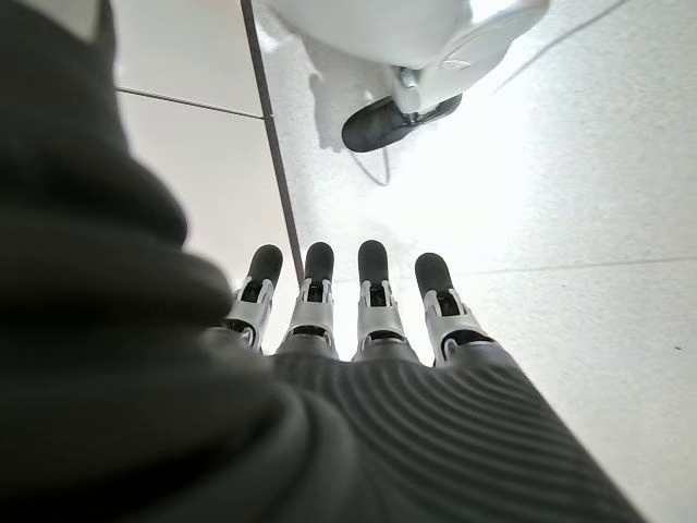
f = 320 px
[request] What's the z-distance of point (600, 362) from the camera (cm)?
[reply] It's 53.5 centimeters away.
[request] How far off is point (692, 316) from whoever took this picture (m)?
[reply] Its depth is about 0.483 meters.
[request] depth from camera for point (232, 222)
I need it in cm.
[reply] It's about 36.3 centimeters away.
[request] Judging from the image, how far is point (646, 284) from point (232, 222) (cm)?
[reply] ~61.4 centimeters
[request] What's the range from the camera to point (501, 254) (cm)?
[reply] It's roughly 51.9 centimeters from the lens.
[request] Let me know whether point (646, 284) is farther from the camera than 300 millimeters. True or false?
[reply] True
